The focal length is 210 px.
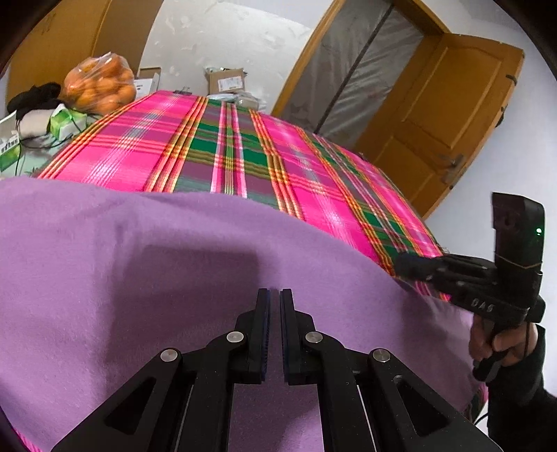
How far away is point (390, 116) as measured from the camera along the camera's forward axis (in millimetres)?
1296

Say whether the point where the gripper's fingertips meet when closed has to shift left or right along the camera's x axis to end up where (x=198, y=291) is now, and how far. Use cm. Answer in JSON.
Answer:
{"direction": "left", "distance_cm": 4.6}

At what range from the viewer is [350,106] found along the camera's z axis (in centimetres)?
144.2

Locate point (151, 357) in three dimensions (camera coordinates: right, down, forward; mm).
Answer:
(-64, 60, 84)

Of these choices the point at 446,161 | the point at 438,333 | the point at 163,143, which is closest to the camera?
the point at 438,333

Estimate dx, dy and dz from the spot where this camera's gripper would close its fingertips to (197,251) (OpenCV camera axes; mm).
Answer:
(-51, -27, 1)

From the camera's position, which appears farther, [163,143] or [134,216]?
[163,143]

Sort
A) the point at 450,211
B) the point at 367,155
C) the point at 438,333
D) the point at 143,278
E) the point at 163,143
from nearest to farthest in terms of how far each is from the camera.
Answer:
1. the point at 143,278
2. the point at 438,333
3. the point at 163,143
4. the point at 450,211
5. the point at 367,155

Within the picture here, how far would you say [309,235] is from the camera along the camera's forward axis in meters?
0.179

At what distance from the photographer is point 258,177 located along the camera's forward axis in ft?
0.868

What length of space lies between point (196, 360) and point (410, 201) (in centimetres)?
127.0

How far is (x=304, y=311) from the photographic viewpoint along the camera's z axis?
141 mm

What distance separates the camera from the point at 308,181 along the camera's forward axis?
31.5cm

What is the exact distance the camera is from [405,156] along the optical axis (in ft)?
3.676

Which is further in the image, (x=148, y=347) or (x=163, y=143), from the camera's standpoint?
(x=163, y=143)

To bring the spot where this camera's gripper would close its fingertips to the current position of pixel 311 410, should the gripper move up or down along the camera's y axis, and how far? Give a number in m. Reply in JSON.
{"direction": "down", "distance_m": 0.066}

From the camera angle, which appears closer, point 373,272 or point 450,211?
point 373,272

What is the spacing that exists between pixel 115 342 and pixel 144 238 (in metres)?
0.067

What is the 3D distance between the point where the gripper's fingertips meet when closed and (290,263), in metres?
0.035

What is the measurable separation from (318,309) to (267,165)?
0.219 m

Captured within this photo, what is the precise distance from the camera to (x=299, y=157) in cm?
37.1

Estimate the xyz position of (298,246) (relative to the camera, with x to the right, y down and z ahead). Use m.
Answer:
(0.017, 0.006, 0.170)

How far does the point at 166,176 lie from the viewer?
194 mm

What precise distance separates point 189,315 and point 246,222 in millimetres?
82

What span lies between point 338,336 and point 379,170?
2.276 feet

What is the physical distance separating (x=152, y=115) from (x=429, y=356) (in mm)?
508

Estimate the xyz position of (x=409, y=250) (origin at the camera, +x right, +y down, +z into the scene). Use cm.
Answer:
(22.8, 1.9, 32.1)
